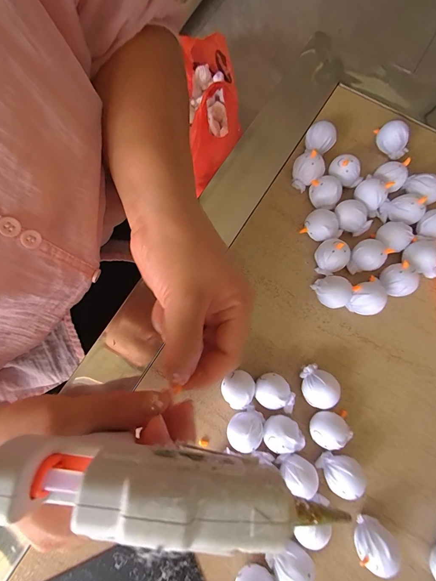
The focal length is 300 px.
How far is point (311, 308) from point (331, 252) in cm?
4.9

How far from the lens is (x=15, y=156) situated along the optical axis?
0.529 ft

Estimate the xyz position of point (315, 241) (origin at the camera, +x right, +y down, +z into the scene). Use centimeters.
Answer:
(8.4, -4.3, 26.0)

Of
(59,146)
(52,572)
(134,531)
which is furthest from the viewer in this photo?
(52,572)

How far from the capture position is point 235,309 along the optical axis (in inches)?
6.90

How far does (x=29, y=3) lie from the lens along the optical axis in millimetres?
149

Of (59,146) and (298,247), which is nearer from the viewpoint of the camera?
(59,146)

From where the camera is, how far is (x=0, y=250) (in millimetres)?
170

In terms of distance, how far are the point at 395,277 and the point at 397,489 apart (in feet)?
0.526

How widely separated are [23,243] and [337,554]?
301 millimetres

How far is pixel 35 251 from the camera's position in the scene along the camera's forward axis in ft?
0.598

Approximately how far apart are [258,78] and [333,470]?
160.8 centimetres

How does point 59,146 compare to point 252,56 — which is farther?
point 252,56

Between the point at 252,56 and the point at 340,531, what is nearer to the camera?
the point at 340,531

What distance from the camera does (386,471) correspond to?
0.229 m

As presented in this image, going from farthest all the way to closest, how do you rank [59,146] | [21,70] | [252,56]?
[252,56] > [59,146] > [21,70]

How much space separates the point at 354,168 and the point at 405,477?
247mm

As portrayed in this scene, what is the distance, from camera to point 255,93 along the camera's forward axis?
1.440 m

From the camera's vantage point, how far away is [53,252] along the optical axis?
0.190m

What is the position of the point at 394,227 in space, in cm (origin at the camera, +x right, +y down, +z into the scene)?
(14.2, -5.1, 24.2)

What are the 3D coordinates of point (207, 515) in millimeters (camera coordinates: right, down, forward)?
(-4, 74, 97)

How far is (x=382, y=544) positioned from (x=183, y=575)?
5.32 inches

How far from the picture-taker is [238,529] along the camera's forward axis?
0.323 ft
